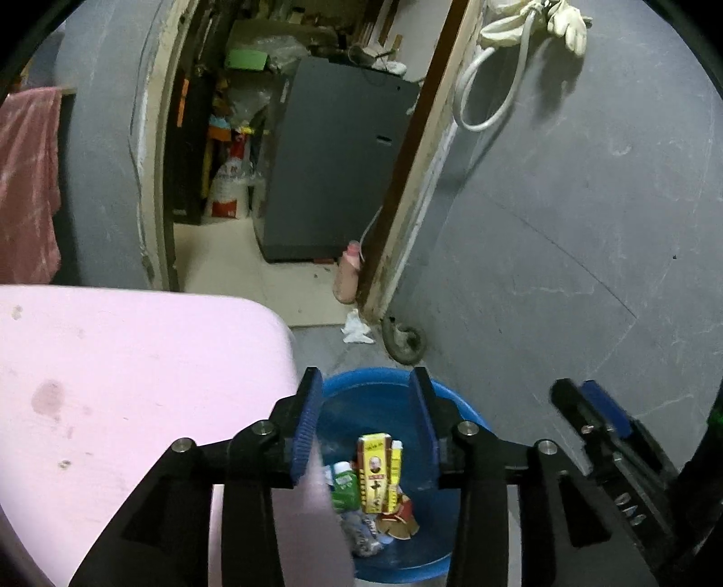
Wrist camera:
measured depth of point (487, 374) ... 675 mm
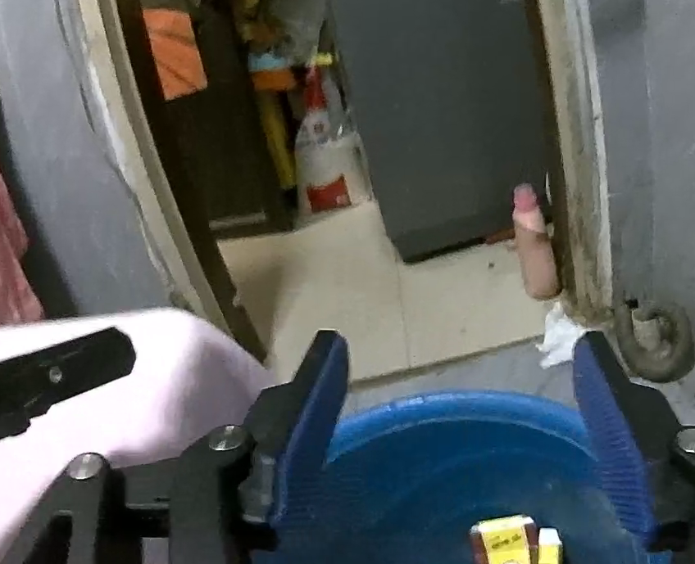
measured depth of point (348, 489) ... 369 mm
